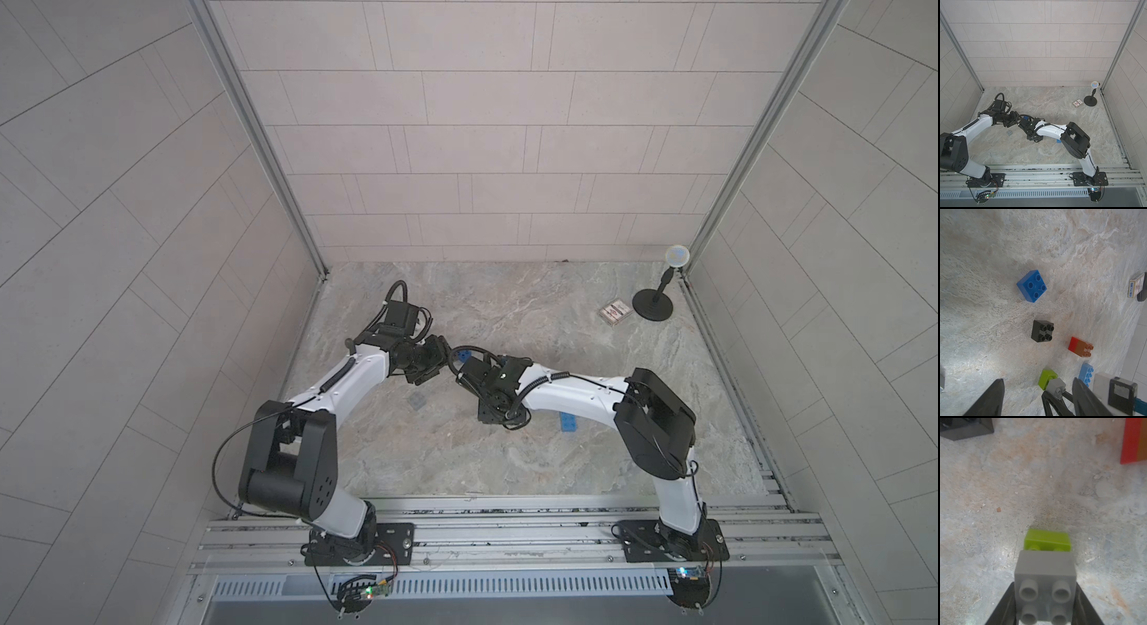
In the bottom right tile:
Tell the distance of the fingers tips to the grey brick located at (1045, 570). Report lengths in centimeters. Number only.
2.7
